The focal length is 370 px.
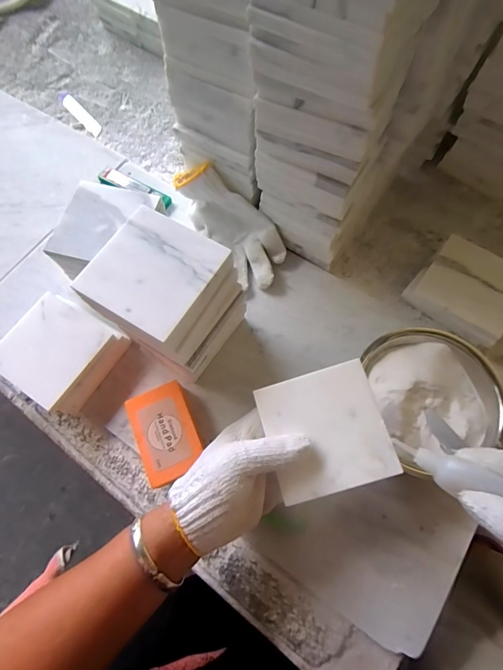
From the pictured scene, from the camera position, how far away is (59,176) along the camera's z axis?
1.796 feet

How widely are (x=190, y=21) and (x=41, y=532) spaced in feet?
4.37

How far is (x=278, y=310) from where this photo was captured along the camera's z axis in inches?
18.07

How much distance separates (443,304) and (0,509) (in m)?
1.38

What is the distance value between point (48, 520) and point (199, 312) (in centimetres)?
116.6

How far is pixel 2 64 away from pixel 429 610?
0.99 meters

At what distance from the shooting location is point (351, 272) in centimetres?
48.2

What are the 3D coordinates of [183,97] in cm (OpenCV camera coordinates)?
(-6.8, -23.8, 37.1)

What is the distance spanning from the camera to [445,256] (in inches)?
17.40

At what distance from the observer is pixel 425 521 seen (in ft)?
1.21

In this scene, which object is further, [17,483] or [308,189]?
[17,483]

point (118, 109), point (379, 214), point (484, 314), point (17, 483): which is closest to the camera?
point (484, 314)

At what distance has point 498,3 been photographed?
35.7cm

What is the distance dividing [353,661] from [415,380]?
26.8 cm

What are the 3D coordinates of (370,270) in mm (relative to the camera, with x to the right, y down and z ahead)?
(156, -84, 484)

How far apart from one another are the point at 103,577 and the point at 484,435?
1.194ft

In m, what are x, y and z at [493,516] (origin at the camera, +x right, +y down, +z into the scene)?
(0.166, 0.125, 0.255)

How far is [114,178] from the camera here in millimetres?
537

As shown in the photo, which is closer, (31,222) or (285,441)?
(285,441)

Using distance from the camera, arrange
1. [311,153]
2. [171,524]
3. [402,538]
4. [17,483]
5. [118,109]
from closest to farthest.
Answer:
[171,524]
[311,153]
[402,538]
[118,109]
[17,483]

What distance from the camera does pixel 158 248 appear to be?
32.8cm

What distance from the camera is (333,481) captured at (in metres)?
0.31

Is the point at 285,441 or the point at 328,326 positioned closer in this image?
the point at 285,441
